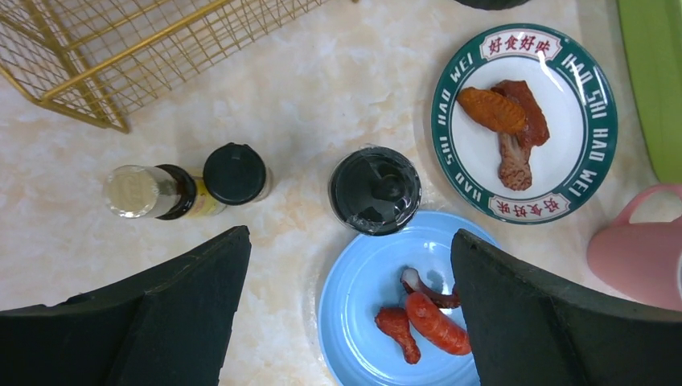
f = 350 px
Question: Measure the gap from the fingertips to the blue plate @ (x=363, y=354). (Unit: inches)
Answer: 9.2 in.

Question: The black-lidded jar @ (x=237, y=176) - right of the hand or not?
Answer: no

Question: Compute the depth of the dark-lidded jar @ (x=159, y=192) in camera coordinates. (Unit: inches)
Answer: About 7.1 in from the camera.

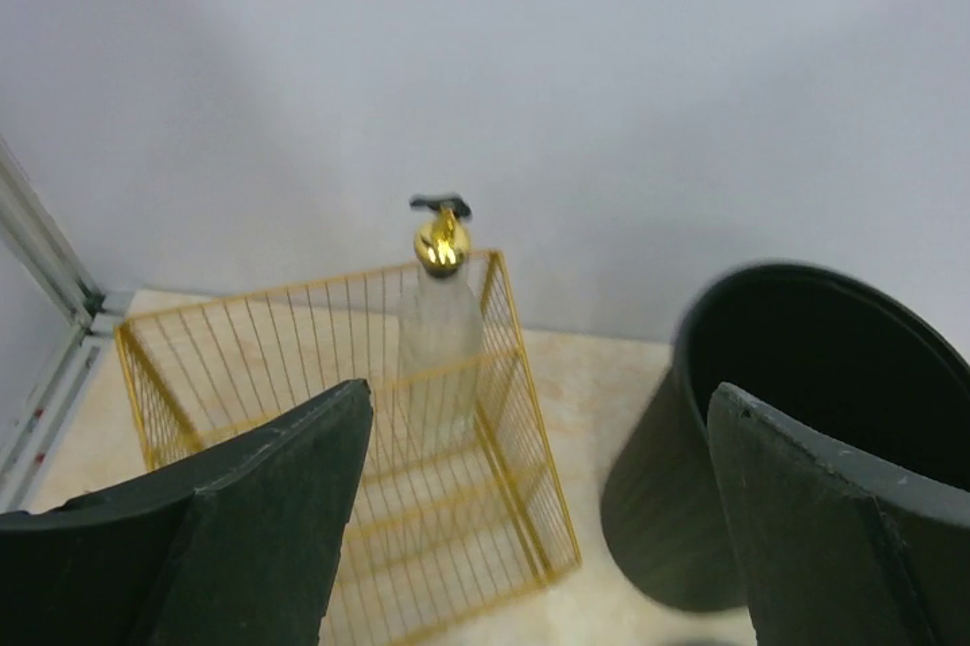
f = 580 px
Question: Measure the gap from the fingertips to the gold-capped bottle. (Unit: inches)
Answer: 10.3 in.

